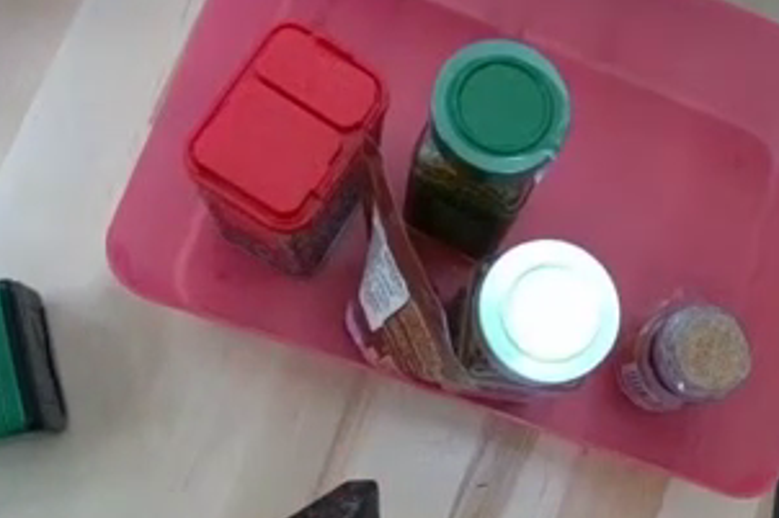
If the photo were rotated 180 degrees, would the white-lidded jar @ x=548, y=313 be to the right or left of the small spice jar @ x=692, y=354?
right
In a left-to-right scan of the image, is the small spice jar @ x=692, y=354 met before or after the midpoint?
after
